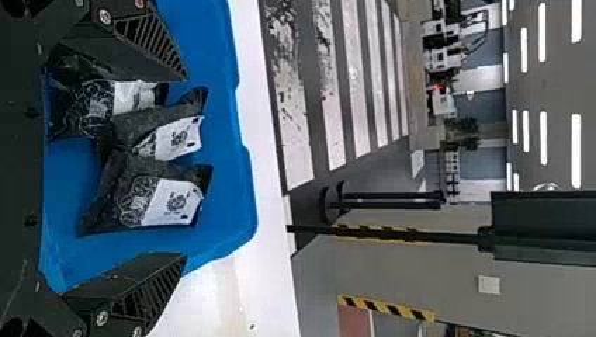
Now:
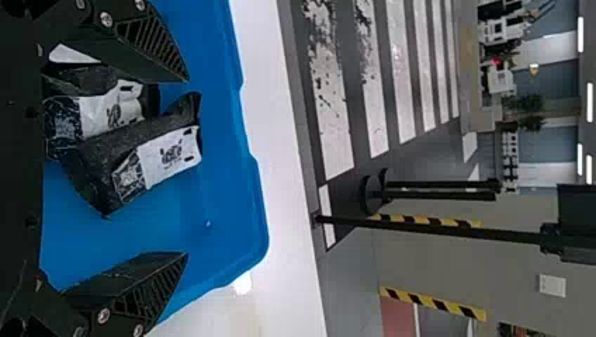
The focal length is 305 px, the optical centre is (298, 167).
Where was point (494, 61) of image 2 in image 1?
[437, 86]
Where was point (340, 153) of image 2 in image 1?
[301, 165]
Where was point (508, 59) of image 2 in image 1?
[449, 85]
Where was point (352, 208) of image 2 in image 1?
[312, 218]
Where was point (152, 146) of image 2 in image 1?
[168, 129]
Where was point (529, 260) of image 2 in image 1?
[468, 262]
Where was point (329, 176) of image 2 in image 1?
[291, 186]
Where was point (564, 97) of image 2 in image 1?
[495, 121]
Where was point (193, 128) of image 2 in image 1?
[199, 117]
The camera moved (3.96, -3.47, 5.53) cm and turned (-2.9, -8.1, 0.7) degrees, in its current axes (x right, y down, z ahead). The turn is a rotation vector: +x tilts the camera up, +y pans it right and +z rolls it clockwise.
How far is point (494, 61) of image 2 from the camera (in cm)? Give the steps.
Match in image 1: (437, 86)
Lens distortion: small
Corrected for the turn = (437, 86) rotated by (2.9, 8.1, -0.7) degrees = (495, 60)
Shift in x = 495 − 494 = 1 px, too small to triangulate
Depth ≈ 780.3 cm
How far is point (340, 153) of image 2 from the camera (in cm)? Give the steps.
Match in image 1: (301, 165)
Lens distortion: small
Corrected for the turn = (301, 165) rotated by (2.9, 8.1, -0.7) degrees = (344, 149)
Shift in x = 344 − 340 = 4 px, too small to triangulate
Depth ≈ 217.2 cm
